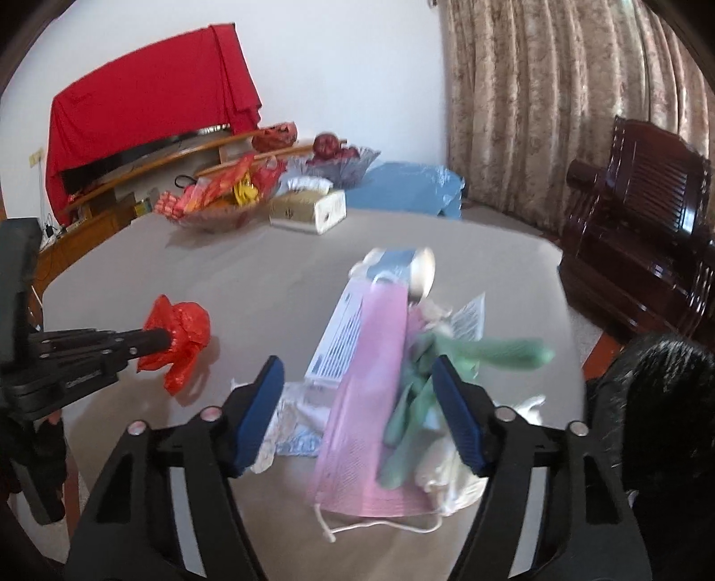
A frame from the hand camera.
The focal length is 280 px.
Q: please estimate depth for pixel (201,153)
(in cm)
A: Approximately 130.0 centimetres.
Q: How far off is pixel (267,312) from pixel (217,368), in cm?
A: ~8.6 centimetres
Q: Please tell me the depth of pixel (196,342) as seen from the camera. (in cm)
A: Maybe 19.5 centimetres.
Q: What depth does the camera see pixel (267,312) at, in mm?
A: I'd say 285 millimetres.
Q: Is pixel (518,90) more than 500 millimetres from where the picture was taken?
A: yes
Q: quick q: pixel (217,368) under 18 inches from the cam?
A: yes
